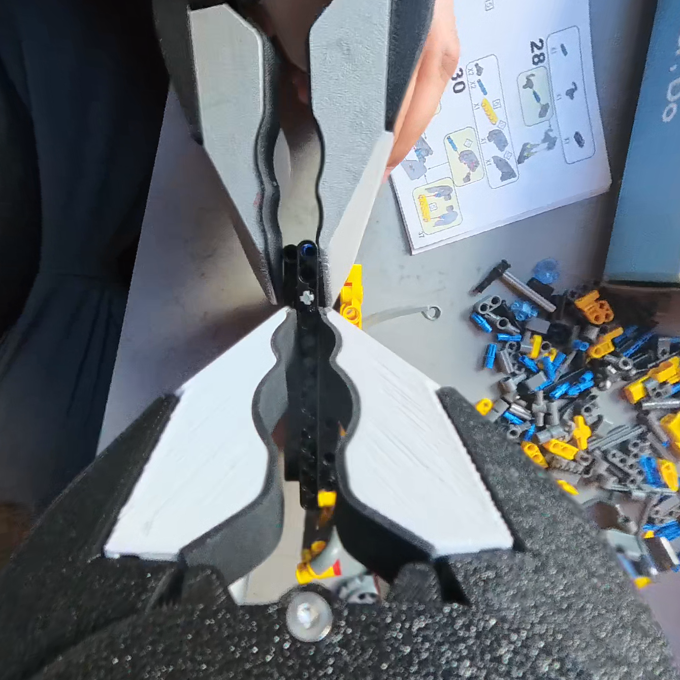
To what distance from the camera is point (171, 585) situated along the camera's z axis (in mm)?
57

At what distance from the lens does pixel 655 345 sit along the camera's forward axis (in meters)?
0.28

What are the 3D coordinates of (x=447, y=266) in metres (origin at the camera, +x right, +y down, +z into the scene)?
(0.067, -0.046, 0.268)

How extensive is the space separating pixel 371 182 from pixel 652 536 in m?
0.32

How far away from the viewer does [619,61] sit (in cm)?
25.5

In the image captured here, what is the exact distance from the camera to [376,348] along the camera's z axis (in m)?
0.11

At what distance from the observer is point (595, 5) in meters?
0.25

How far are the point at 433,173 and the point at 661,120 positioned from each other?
4.58 inches

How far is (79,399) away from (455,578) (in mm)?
392

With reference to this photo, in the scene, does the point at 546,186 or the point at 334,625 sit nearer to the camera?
the point at 334,625

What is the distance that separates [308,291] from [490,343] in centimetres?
16.6

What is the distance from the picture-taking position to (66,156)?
31.5 cm

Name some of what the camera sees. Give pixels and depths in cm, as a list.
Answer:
- blue box (664, 78): 23.4 cm
- instruction booklet (511, 78): 25.0 cm

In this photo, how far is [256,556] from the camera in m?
0.07

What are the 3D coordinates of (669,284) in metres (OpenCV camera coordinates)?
(0.166, -0.028, 0.222)

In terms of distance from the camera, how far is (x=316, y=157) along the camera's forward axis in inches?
9.90

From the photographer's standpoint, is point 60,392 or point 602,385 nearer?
point 602,385
